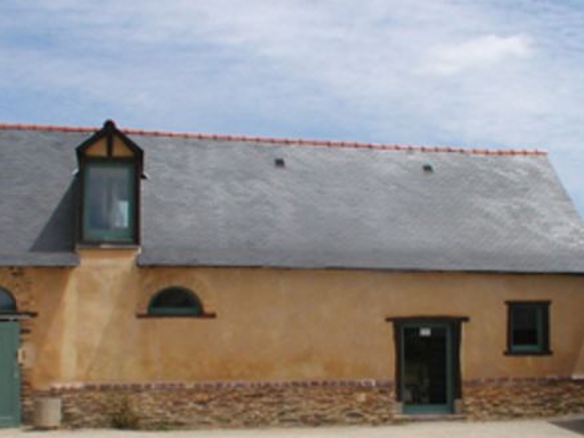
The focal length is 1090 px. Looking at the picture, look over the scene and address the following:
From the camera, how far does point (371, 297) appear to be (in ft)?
68.7

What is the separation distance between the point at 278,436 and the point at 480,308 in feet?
17.2

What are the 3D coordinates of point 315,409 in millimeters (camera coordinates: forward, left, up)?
(20313, -448, -3567)

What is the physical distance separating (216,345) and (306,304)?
190 cm

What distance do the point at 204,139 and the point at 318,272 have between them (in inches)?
180

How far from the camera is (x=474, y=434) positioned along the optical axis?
18.3 m

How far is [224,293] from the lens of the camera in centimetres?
2033

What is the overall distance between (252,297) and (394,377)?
3.16 meters

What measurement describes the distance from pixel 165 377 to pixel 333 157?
21.9 ft

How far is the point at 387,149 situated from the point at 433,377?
5.74 meters

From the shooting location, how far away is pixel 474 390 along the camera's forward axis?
69.2 feet

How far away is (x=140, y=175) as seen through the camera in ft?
67.4

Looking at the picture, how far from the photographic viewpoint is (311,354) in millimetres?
20516

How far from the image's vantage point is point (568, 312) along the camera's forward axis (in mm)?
21717

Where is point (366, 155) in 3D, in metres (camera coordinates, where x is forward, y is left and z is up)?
(24.27, -1.66, 1.42)

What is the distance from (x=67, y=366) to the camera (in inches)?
772

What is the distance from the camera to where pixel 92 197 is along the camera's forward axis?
67.2ft

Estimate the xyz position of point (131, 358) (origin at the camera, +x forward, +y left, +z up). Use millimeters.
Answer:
(19826, 2923, -2539)
